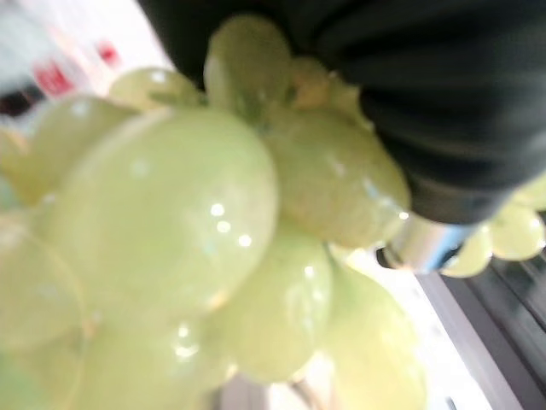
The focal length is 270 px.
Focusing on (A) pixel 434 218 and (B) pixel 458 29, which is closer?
(B) pixel 458 29

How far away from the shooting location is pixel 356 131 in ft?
0.223

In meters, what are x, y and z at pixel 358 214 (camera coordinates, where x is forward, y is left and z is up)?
(0.070, -0.021, 0.002)

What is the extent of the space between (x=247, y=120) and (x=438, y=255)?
0.069m

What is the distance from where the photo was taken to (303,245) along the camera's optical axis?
6.8 centimetres

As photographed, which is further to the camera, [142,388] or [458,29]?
[142,388]

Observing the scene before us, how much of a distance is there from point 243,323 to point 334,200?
0.038m

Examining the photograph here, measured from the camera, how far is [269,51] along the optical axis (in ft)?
0.223

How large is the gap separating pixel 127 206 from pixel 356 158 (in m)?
0.054

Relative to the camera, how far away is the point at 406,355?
0.247ft

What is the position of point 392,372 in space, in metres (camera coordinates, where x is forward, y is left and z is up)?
(0.073, -0.031, -0.042)

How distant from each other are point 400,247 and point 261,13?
74 millimetres

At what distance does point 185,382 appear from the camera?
6.3 centimetres

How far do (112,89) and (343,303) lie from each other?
0.098 meters

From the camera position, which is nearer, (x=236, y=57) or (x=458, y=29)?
(x=458, y=29)

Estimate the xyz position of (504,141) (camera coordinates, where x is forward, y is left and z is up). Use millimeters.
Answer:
(49, -41, 15)

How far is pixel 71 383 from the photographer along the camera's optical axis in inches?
2.36

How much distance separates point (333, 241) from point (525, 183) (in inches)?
1.68

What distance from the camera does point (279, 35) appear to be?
6.7 cm

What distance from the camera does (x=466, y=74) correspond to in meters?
0.045

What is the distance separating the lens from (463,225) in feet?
0.229
